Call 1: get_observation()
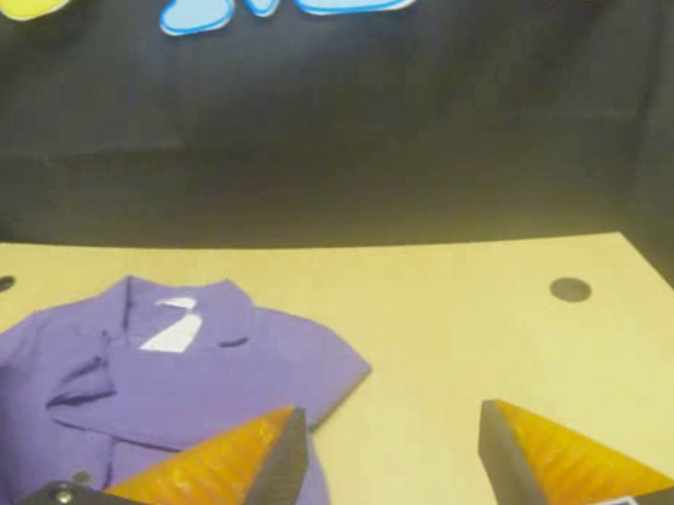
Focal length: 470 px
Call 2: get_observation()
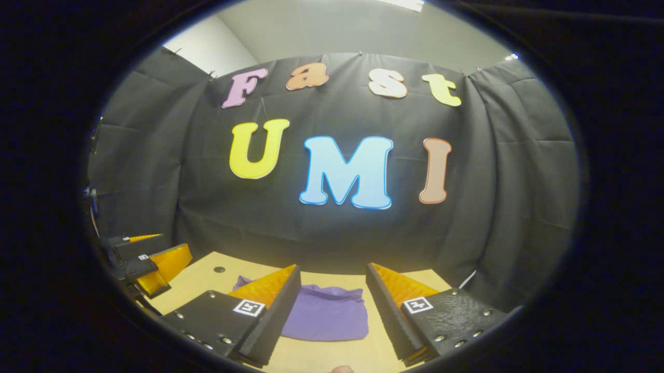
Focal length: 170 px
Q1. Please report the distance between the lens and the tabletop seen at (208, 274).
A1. Maybe 43.9 cm.

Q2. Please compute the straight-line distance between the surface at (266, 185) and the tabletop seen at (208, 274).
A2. 50.4 cm or so.

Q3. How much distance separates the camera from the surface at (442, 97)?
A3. About 56.2 cm from the camera.

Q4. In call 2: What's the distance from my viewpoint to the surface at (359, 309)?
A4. Estimated at 37.6 cm.

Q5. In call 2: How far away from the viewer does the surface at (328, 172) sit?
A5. Roughly 60.9 cm.

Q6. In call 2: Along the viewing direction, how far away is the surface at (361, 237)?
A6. Maybe 59.8 cm.

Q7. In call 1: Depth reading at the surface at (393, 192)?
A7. 60.3 cm or so.

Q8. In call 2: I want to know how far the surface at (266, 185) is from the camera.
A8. Its depth is about 63.7 cm.

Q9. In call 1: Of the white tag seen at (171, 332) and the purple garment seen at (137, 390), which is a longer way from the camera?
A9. The more distant is the white tag.

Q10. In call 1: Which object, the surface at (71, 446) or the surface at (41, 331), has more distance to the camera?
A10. The more distant is the surface at (41, 331).

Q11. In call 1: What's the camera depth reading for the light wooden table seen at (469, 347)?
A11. 43.5 cm, roughly.

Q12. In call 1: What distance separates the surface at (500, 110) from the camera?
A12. Roughly 52.3 cm.

